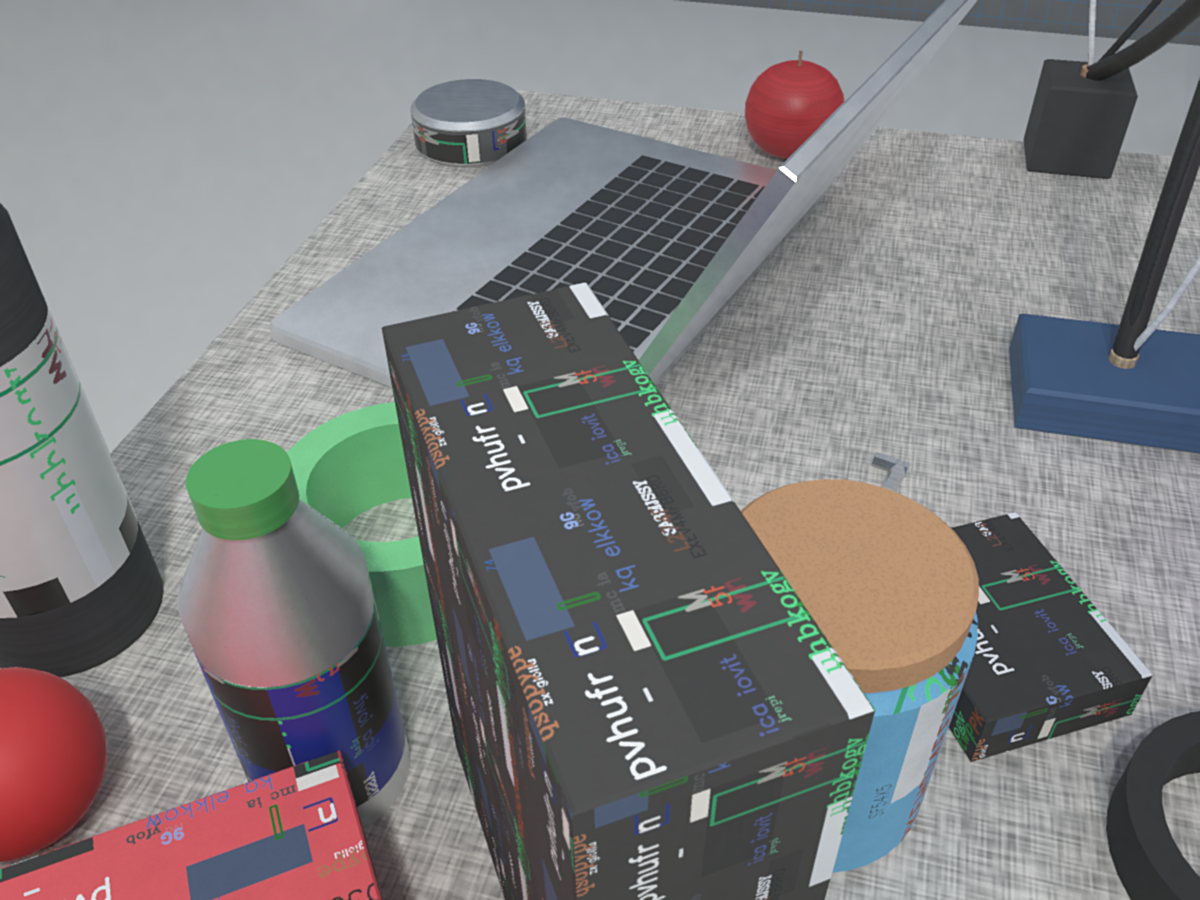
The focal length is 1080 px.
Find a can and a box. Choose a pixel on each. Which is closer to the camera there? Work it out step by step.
Can: pixel (468, 122), depth ≈ 77.2 cm
Box: pixel (1036, 649), depth ≈ 42.4 cm
Compare the depths: 42.4 < 77.2
Answer: box
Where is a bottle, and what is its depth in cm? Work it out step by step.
Location: (289, 627)
Opposite edges: (197, 659), (378, 615)
Size in the image = √((378 - 197)² + (659 - 615)²) = 186 px
True size ≈ 5.7 cm
Depth = focal length × true size / size in the image = 1080 × 5.7 / 186 = 33.1 cm
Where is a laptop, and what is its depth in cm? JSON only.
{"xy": [600, 229], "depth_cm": 70.0}
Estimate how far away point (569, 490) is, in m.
0.243
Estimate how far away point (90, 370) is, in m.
1.905
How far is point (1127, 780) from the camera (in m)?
0.385
